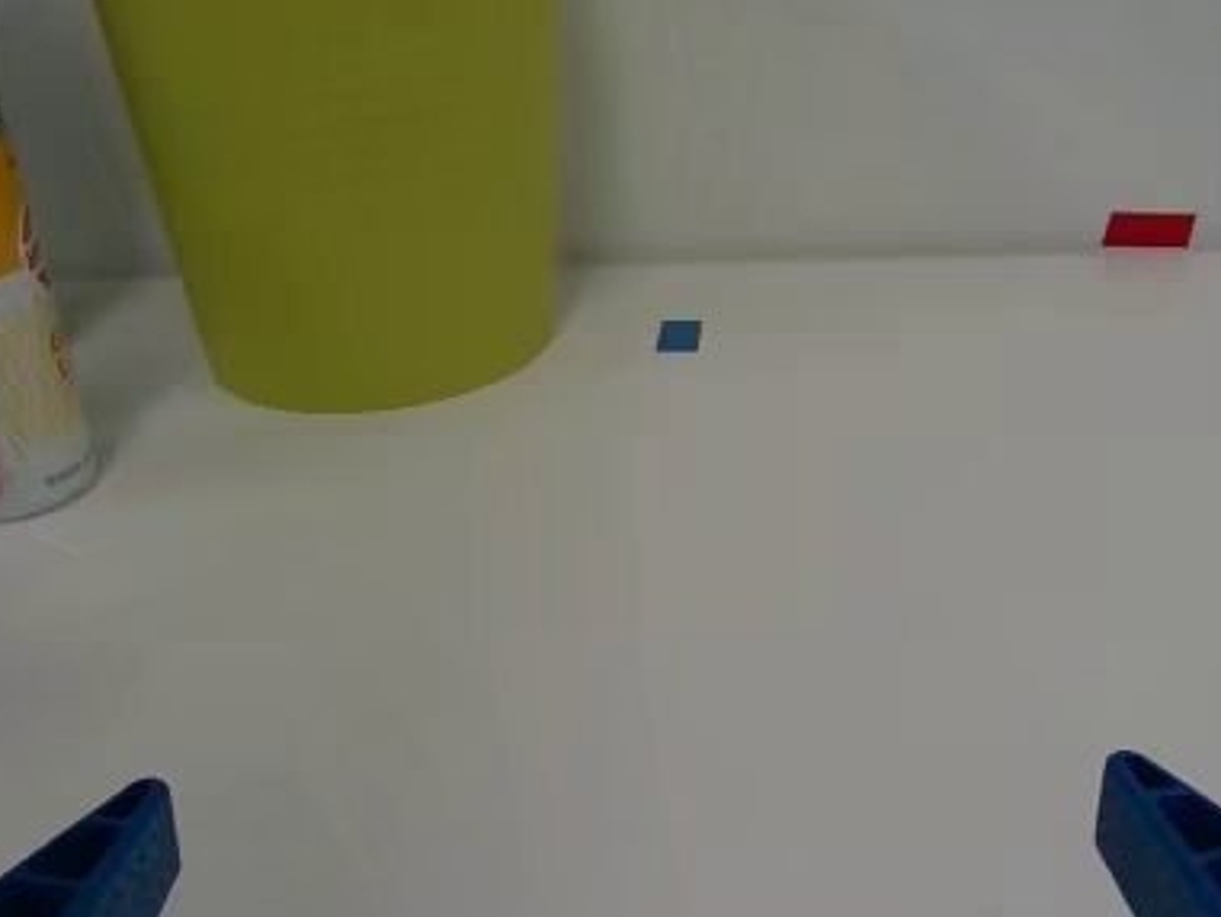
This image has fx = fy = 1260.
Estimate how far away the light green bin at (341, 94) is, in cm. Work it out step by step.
Real size ≈ 16.7 cm
Edge pixels: (129, 113), (558, 89)
Size in the image = √((558 - 129)² + (113 - 89)²) = 430 px
Depth = focal length × real size / size in the image = 1260 × 16.7 / 430 = 48.9 cm
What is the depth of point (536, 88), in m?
0.501
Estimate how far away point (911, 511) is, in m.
0.424
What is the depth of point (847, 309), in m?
0.589
